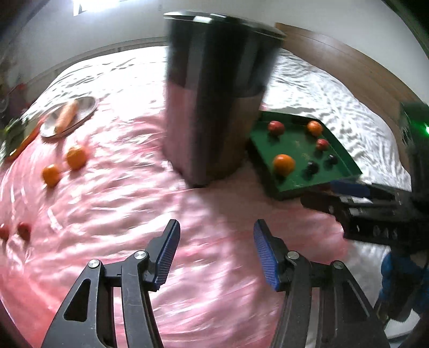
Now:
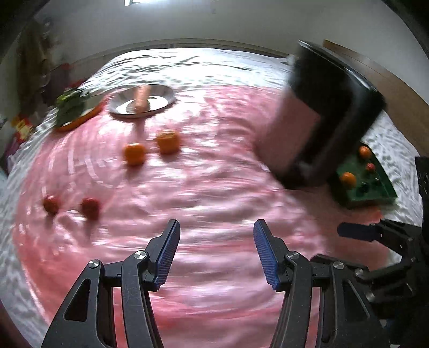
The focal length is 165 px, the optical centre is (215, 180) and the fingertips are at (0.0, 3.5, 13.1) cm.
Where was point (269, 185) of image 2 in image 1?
[167, 187]
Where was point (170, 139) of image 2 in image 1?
[75, 156]
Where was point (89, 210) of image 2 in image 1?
[23, 233]
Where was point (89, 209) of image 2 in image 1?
[23, 232]
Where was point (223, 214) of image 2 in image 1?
[107, 227]
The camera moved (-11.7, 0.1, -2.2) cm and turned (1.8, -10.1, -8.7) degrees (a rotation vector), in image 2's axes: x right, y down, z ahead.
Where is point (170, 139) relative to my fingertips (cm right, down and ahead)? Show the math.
Match in image 1: (75, 156)
Lens distortion: too large to triangulate
Depth by eye ≈ 26.2 cm
Right of the camera ≈ -7.4 cm
Down from the camera ≈ -6.8 cm
Offset = (right, down, depth) − fingertips = (-7.4, -6.8, 26.2) − (0.0, 3.5, 13.1) = (-7.4, -10.3, 13.1) cm
Between the fingers? no
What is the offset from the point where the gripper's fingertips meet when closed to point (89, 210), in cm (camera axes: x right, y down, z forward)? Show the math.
Match in image 1: (23, 233)
Lens distortion: too large to triangulate
Depth by eye ≈ 17.7 cm
Right of the camera ≈ -17.5 cm
Down from the camera ≈ 4.2 cm
Offset = (right, down, depth) − fingertips = (-17.5, 4.2, 17.7) − (0.0, 3.5, 13.1) = (-17.5, 0.7, 4.6) cm
Between the fingers? no
